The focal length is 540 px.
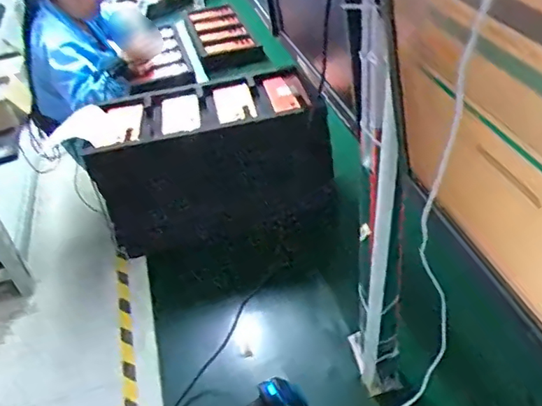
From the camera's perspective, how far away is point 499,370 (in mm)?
676

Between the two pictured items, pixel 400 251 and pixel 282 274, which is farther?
pixel 282 274

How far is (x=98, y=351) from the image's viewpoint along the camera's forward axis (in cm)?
189.1

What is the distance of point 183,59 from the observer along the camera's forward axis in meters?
1.92

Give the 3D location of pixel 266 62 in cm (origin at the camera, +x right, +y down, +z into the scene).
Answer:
(-2.0, -58.4, 225.5)

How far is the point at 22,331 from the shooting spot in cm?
199.0

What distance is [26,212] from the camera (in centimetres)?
209.3

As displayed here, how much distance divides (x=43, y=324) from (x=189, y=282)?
0.95 meters

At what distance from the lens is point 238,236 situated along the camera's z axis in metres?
1.31

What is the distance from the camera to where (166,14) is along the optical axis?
224.9cm

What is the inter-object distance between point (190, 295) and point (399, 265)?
72.2 centimetres

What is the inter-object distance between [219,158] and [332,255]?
39.8cm

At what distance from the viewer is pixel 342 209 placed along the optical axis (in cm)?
127.8

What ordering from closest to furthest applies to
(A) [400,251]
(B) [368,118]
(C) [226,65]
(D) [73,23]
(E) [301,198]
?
1. (B) [368,118]
2. (A) [400,251]
3. (E) [301,198]
4. (D) [73,23]
5. (C) [226,65]

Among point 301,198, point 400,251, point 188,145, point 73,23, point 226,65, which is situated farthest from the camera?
point 226,65

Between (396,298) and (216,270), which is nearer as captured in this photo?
(396,298)

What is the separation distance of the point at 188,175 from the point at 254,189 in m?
0.16

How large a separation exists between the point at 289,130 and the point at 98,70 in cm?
92.8

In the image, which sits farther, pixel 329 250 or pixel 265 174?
pixel 329 250

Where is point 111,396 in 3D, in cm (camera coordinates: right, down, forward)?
(-49.9, 60.6, 170.2)

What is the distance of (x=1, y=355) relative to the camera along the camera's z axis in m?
1.96

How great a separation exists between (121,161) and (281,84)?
389 mm

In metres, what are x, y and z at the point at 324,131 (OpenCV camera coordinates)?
(0.110, -0.147, 1.121)
